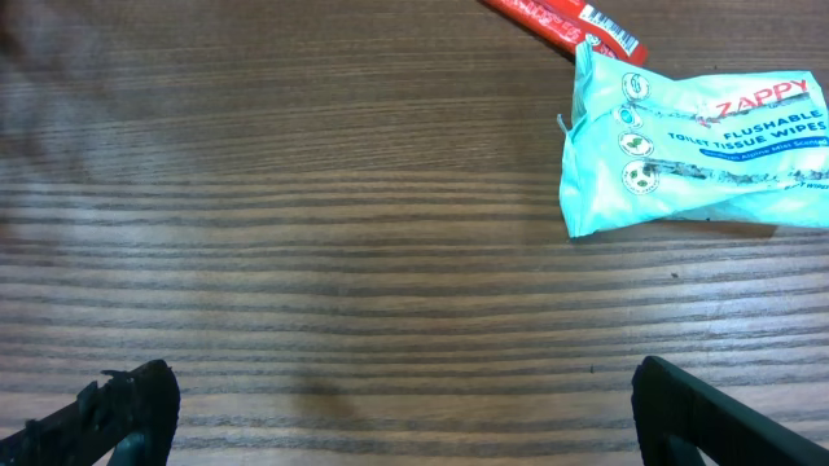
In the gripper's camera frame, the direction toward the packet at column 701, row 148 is up.
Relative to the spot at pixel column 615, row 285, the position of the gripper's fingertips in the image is lower.
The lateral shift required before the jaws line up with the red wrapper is 74 millimeters to the right.
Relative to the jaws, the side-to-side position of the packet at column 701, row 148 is 118 millimeters to the right.
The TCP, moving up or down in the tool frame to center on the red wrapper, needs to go 76 millimeters up.
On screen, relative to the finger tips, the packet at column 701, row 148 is higher.
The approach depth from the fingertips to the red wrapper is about 160 millimeters.
